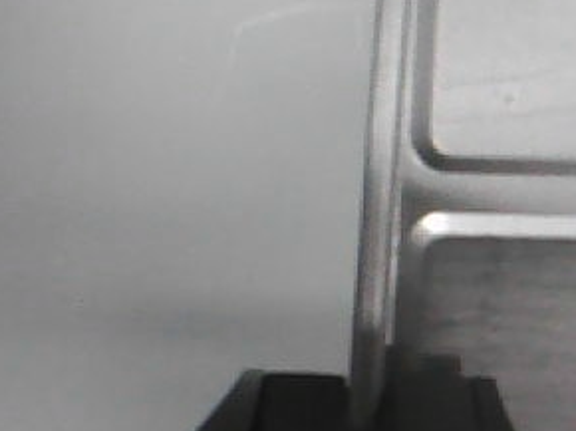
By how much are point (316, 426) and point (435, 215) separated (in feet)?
0.14

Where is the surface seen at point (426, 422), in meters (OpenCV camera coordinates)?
(0.015, 0.022, 0.104)

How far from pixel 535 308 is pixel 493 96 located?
0.03 metres

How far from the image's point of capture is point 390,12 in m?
0.13

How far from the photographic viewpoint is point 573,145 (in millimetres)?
145

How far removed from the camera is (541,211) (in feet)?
0.46

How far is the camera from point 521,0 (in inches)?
5.60

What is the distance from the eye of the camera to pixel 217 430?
103 millimetres

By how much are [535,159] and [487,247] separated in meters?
0.01

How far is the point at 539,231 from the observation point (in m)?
0.14

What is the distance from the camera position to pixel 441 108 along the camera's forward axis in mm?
140

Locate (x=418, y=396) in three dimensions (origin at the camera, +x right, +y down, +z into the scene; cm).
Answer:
(1.5, 2.0, 10.9)

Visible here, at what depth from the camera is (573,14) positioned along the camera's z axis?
0.470 ft

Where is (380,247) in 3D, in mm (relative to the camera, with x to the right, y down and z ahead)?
(12, 4, 129)

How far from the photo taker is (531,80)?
0.469 ft
